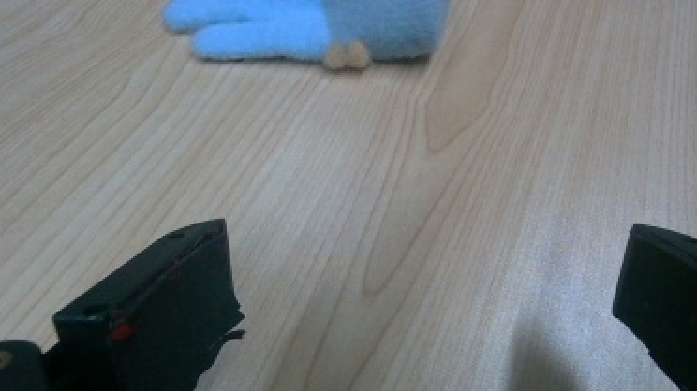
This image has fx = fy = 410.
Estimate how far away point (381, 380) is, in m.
0.107
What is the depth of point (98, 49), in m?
0.179
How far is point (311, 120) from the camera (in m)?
0.155
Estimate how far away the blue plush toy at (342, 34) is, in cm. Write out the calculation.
Physical span ≈ 10.4 cm
Opposite edges: (195, 34), (441, 34)
Span in pixels = 441 - 195 = 246 px
Depth = focal length * physical span / span in pixels = 410 * 10.4 / 246 = 17.3 cm
